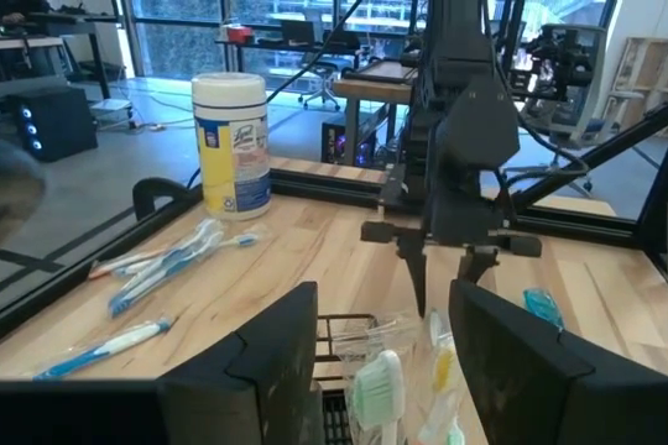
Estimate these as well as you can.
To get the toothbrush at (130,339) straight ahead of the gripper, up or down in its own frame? down
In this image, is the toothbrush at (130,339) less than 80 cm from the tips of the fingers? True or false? true
